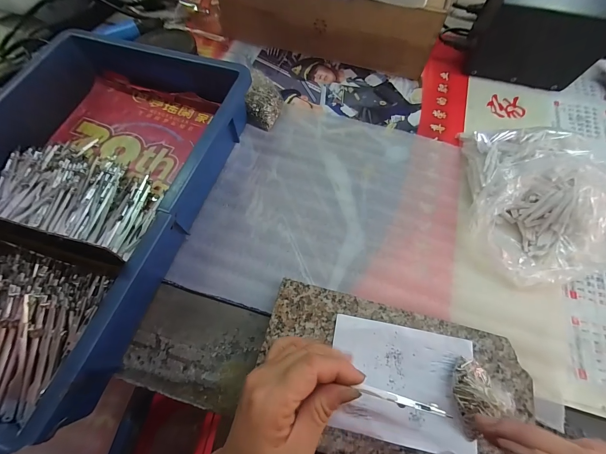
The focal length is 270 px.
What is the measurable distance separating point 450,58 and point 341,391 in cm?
51.2

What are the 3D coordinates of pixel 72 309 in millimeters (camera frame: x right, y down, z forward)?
(-194, 70, 226)

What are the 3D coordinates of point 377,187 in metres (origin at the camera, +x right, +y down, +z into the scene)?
(0.098, -0.052, 0.357)

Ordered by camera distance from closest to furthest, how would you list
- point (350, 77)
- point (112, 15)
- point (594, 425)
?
1. point (594, 425)
2. point (350, 77)
3. point (112, 15)

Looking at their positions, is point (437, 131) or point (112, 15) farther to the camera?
point (112, 15)

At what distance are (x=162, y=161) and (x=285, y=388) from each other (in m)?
0.33

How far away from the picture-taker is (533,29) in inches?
15.05

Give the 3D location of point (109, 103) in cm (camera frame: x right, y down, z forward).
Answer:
(-30.0, -19.2, 42.2)

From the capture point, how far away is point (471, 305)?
0.30 metres

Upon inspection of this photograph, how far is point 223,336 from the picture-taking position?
290mm

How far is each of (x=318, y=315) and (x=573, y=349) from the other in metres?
0.27

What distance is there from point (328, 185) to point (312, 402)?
0.819 ft

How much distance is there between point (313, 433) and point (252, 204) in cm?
25.1

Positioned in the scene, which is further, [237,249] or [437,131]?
[437,131]

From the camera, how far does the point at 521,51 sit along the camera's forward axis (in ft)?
1.32

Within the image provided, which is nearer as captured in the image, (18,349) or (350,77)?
(18,349)

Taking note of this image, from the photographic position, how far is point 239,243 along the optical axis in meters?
0.33

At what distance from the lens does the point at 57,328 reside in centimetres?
22.3

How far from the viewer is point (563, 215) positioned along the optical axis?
307mm

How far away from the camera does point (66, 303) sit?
228mm

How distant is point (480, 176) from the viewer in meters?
0.33

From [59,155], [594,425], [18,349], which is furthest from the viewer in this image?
[59,155]

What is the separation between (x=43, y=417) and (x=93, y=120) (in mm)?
393
